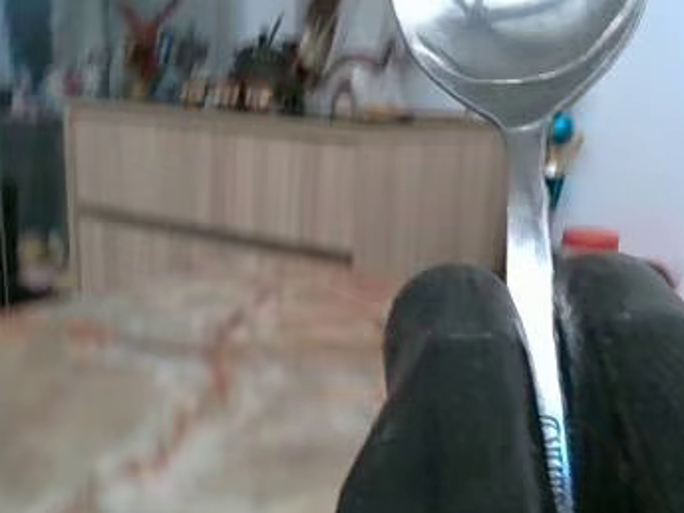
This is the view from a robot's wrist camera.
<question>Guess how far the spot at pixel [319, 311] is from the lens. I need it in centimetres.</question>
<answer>Looks like 81.3 centimetres.</answer>
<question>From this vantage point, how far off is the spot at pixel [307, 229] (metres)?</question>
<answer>The depth is 1.133 metres.</answer>
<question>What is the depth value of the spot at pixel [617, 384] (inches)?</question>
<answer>Close to 2.7 inches.</answer>
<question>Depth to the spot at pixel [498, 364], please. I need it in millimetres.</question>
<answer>Maybe 70 millimetres.</answer>
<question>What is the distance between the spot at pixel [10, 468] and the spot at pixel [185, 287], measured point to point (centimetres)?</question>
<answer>It's about 40.6 centimetres.</answer>
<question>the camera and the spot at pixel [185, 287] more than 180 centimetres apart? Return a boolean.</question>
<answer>false</answer>
